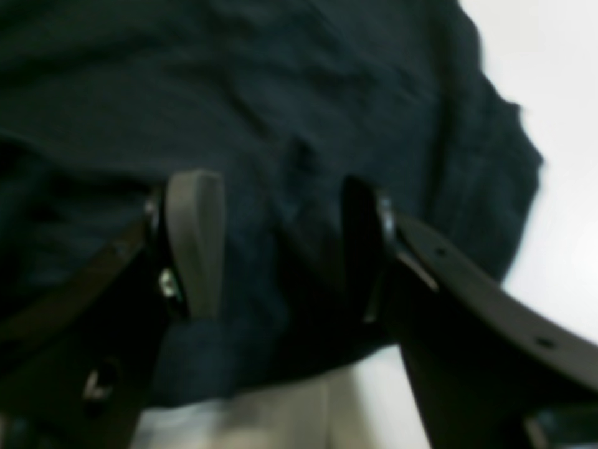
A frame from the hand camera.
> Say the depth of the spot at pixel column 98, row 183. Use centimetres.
~12.6 centimetres
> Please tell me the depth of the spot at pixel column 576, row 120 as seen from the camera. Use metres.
~0.129 metres
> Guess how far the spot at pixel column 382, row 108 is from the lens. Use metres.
~0.125 metres
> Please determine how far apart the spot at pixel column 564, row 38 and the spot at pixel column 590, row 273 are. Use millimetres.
~93 millimetres
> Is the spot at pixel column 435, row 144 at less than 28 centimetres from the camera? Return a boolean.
true
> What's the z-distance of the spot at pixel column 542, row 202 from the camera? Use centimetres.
~12.2 centimetres
